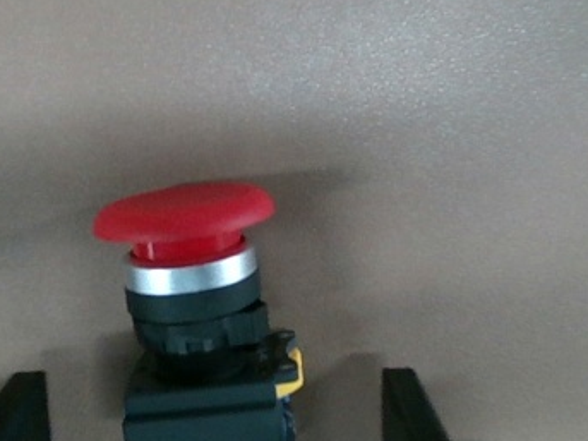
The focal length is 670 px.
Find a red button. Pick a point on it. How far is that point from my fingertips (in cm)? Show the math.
Where the fingertips would meet: at (214, 390), depth ≈ 16.4 cm
Red button: at (187, 223), depth ≈ 14.2 cm
Forward = object depth - fingertip depth = 14.2 - 16.4 = -2.2 cm
Right of the fingertips ≈ -0.4 cm
Down from the fingertips ≈ -4.4 cm
Distance = √(forward² + right² + down²) = √((-2.2)² + (-0.4)² + (-4.4)²) = 4.9 cm
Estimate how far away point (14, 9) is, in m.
0.167
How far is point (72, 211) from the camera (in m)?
0.169
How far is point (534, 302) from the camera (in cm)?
16.8
